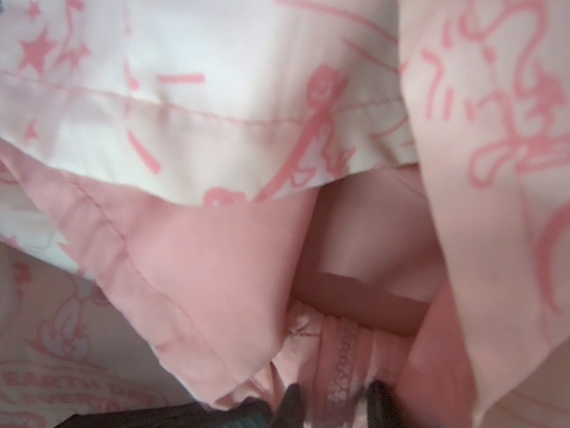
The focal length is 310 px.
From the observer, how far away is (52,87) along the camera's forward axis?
3.11 inches

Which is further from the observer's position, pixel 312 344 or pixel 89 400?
pixel 89 400

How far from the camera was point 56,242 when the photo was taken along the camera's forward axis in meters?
0.118

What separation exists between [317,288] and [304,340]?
1.6 centimetres

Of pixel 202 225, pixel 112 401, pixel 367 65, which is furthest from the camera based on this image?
pixel 112 401

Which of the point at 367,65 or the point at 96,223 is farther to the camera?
the point at 96,223

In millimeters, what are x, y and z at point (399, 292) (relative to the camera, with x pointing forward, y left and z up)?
(95, -37, -24)

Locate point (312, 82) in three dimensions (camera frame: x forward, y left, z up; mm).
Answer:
(61, -6, 24)

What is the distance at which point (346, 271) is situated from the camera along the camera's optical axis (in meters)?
0.100

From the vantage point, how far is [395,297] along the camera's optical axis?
0.096 metres

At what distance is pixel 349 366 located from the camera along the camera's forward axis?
0.091m

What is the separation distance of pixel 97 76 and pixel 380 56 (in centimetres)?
5.7

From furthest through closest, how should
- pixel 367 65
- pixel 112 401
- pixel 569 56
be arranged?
pixel 112 401 > pixel 367 65 > pixel 569 56

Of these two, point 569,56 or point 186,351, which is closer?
point 569,56

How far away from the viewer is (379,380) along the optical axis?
88mm

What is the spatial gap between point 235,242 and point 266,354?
0.033m

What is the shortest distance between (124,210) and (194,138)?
5.1cm

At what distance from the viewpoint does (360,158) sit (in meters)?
0.077

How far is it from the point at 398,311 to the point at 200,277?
62mm

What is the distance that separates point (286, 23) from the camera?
5.6 centimetres

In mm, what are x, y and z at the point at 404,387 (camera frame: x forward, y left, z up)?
(81, -33, -45)

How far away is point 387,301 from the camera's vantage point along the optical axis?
0.097m
